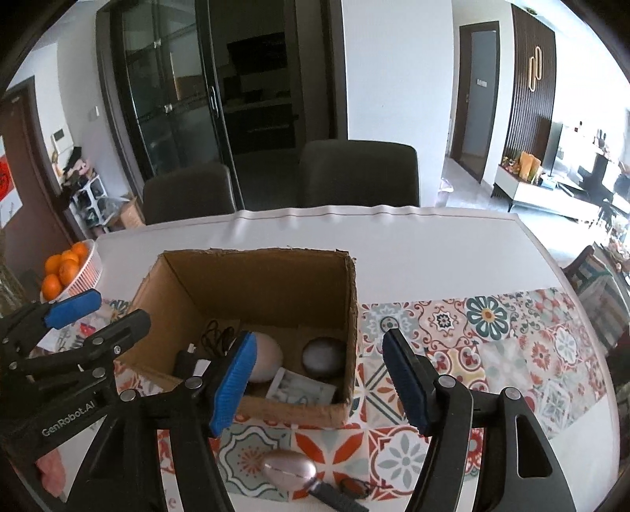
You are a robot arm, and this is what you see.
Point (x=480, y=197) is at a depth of 2138 mm.
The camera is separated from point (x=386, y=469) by 206 mm.
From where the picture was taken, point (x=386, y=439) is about 234 mm away.
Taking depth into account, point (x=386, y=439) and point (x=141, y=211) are 2078 mm apart.
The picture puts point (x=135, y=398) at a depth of 61 mm.
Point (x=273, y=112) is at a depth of 2654 mm.
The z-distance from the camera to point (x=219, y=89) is 1056 mm.
